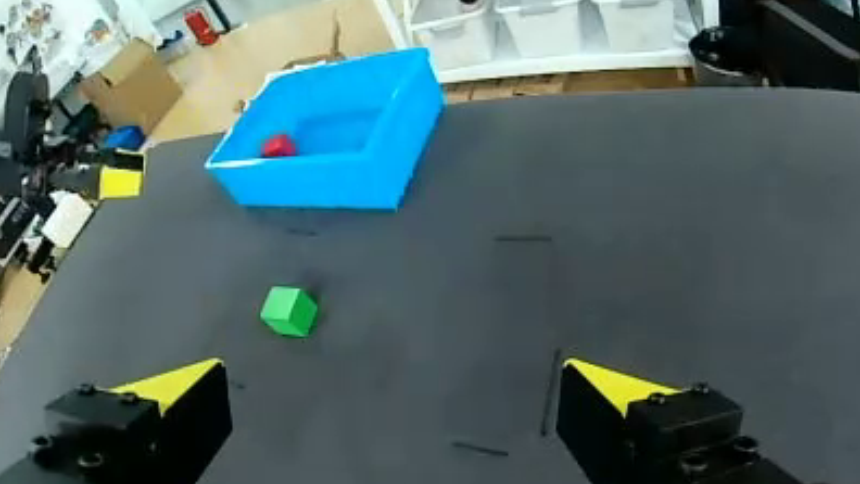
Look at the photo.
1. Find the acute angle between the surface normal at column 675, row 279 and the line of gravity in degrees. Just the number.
0
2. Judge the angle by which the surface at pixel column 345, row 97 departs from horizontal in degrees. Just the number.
84
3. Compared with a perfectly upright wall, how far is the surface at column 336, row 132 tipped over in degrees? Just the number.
87
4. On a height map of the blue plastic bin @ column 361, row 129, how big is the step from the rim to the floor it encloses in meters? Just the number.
0.068
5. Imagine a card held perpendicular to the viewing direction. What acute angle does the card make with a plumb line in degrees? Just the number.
47
